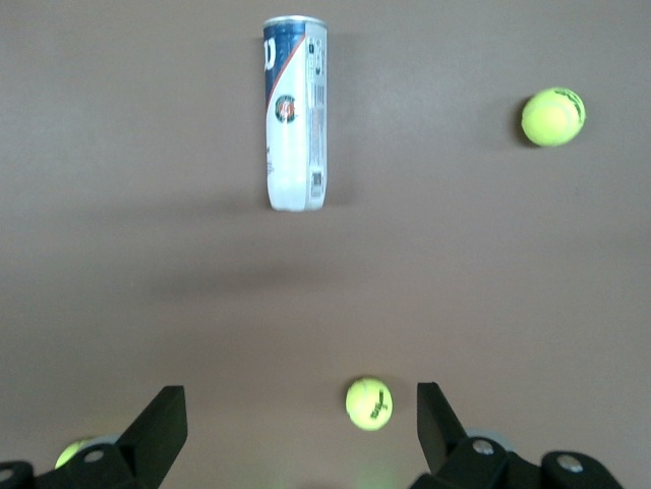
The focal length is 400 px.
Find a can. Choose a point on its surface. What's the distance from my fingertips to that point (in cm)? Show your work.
Where the fingertips would meet: pixel (302, 389), depth ≈ 16.4 cm
Can: pixel (295, 38), depth ≈ 42.4 cm
Ahead = object depth - fingertip depth = 42.4 - 16.4 = 26.0 cm
Right of the fingertips ≈ -2.4 cm
Down from the fingertips ≈ -28.5 cm
Straight-line distance = sqrt(ahead^2 + right^2 + down^2) = sqrt(26.0^2 + (-2.4)^2 + (-28.5)^2) = 38.7 cm
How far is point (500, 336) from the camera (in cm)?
58.1
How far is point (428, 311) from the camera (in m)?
0.57
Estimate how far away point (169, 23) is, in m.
0.48
